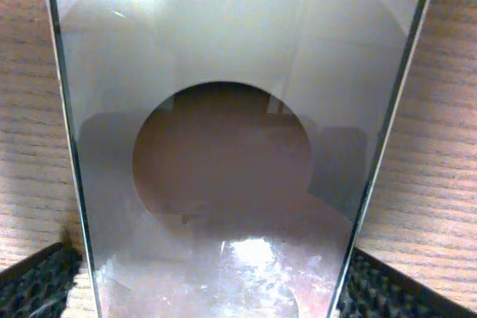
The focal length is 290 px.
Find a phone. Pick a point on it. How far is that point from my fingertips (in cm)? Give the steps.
Where the fingertips would meet: at (201, 261), depth ~ 9.5 cm
Phone: at (230, 95), depth ~ 6.8 cm
Ahead = object depth - fingertip depth = 6.8 - 9.5 = -2.7 cm
Right of the fingertips ~ 0.7 cm
Down from the fingertips ~ -4.9 cm
Distance = sqrt(ahead**2 + right**2 + down**2) = sqrt((-2.7)**2 + 0.7**2 + (-4.9)**2) = 5.6 cm
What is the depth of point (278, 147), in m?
0.073
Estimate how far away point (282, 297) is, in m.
0.090
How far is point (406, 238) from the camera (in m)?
0.092
